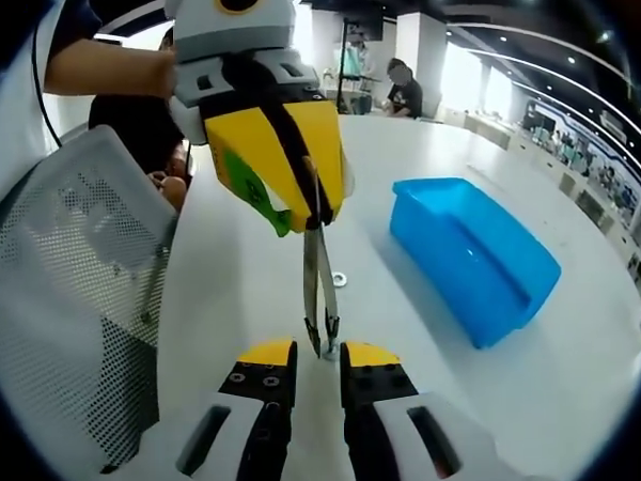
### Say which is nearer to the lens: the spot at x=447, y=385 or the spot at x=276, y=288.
the spot at x=447, y=385

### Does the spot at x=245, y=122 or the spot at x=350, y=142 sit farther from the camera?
the spot at x=350, y=142

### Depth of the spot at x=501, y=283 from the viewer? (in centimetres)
17.5 cm

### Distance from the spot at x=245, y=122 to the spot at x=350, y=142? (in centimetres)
43.9 cm

